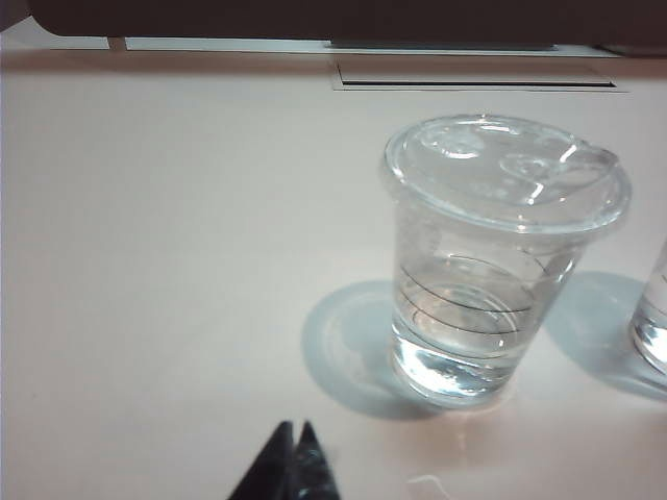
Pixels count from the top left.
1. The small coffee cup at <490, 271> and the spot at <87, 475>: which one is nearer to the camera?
The small coffee cup at <490, 271>
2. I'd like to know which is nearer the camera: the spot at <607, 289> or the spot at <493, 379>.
The spot at <493, 379>
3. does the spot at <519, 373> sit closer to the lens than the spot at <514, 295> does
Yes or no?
No
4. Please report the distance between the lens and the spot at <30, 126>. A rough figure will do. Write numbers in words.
Forty-eight centimetres
